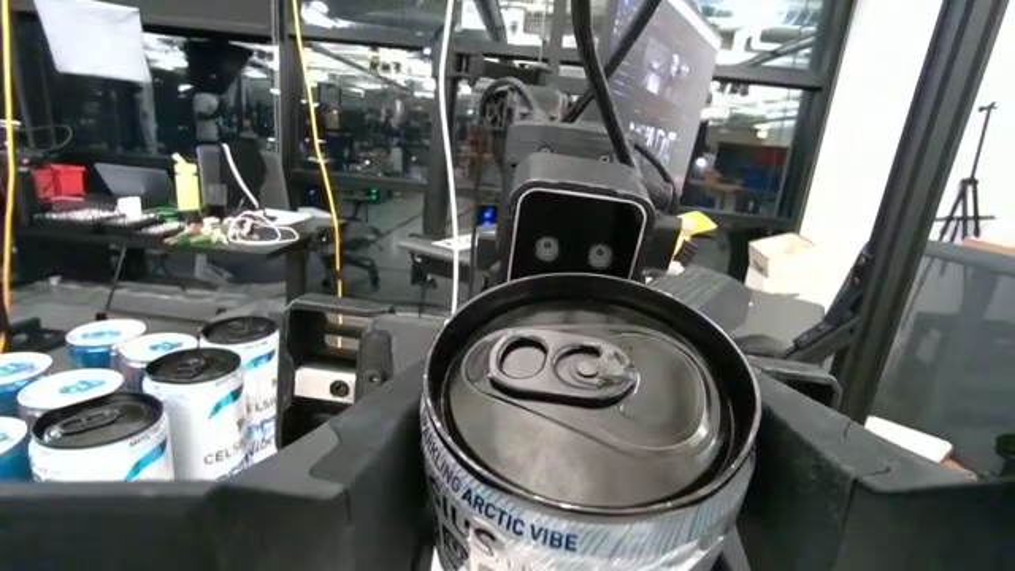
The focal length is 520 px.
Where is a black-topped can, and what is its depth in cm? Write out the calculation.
Pixel: (593, 406)
Opposite edges: (422, 422), (758, 422)
Span in pixels = 758 - 422 = 336 px
True span ~ 5.0 cm
Distance = focal length * true span / span in pixels = 520 * 5.0 / 336 = 7.7 cm
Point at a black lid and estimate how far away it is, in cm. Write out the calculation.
Pixel: (192, 365)
Opposite edges: (148, 365), (240, 365)
Span in pixels = 240 - 148 = 92 px
True span ~ 5.5 cm
Distance = focal length * true span / span in pixels = 520 * 5.5 / 92 = 31.1 cm
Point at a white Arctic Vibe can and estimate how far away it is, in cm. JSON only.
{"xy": [100, 438], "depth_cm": 25.1}
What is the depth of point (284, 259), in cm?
216.0
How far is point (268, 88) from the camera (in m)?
3.216
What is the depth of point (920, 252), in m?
0.458
